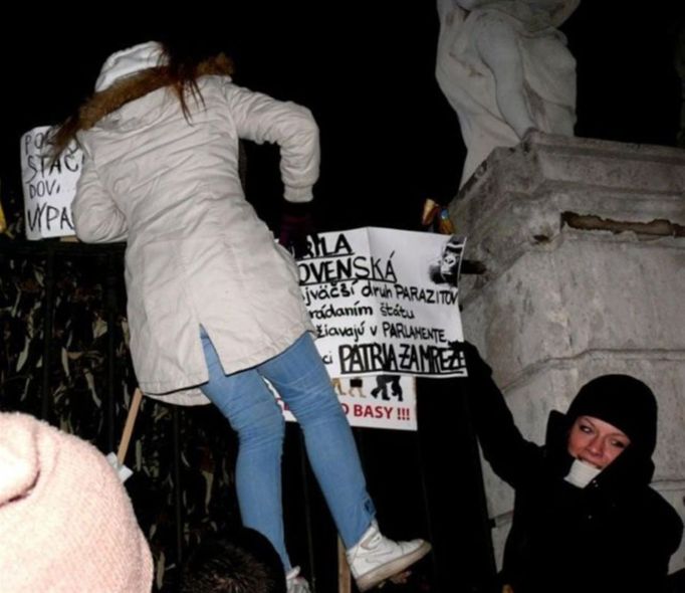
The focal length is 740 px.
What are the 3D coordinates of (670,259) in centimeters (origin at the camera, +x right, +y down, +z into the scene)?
(160, -18, 361)

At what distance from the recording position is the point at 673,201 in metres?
3.70

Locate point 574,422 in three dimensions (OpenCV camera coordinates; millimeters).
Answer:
(976, 531, 3113)

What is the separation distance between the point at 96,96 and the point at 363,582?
6.67 ft

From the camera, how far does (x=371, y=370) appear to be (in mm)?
3438

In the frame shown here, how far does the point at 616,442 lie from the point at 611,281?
75 cm

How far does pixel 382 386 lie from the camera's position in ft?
11.8

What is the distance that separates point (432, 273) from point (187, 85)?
61.6 inches

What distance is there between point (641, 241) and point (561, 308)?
0.62 meters

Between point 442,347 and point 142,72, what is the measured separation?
1.88 m

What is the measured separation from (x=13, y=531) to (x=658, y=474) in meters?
2.89

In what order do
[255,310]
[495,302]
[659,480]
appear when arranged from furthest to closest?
[495,302], [659,480], [255,310]

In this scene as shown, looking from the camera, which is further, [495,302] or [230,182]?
[495,302]

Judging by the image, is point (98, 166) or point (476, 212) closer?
point (98, 166)

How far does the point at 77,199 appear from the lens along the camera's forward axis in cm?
291

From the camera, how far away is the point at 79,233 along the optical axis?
9.59 ft

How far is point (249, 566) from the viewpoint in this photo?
6.85 ft

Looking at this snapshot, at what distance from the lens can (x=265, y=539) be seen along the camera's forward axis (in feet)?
7.72

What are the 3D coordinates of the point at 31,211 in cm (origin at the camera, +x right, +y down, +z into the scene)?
(-152, -41, 360)

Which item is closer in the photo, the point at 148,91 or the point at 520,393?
the point at 148,91

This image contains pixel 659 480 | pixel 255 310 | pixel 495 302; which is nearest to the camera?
pixel 255 310

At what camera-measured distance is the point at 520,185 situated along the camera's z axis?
3648 millimetres

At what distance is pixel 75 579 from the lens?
0.95 m
